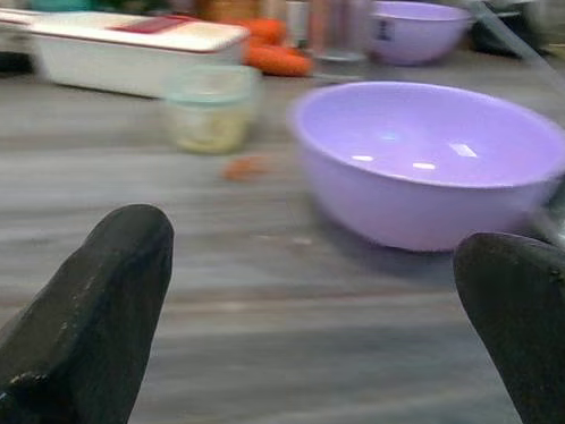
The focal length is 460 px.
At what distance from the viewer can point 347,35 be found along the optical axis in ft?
1.580

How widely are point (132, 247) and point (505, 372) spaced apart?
0.072m

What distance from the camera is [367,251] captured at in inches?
10.12

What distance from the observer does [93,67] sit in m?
0.456

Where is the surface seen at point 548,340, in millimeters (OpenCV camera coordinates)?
(42, 20, 72)

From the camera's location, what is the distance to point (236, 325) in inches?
8.29

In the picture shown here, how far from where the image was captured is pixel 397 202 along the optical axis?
0.206 m

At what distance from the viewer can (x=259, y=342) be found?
0.203 metres

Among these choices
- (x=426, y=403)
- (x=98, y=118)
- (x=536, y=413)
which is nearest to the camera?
(x=536, y=413)

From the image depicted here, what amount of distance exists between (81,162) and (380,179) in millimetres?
241

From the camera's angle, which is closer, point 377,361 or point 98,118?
point 377,361

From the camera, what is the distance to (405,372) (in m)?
0.191

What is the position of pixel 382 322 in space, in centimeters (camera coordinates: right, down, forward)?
(4.6, 5.1, 21.3)

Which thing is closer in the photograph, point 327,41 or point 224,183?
point 224,183

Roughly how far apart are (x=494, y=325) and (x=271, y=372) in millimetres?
120

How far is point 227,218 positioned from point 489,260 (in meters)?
0.206

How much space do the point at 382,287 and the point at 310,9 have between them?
351 millimetres

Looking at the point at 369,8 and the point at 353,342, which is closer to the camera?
the point at 353,342

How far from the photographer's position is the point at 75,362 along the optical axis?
5.9 cm

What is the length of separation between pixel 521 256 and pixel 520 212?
0.500 feet

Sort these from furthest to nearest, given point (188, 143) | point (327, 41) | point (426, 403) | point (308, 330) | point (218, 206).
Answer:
point (327, 41) > point (188, 143) > point (218, 206) > point (308, 330) > point (426, 403)

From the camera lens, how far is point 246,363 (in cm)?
19.4

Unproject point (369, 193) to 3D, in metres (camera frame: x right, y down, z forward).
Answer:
(0.039, -0.008, 0.209)
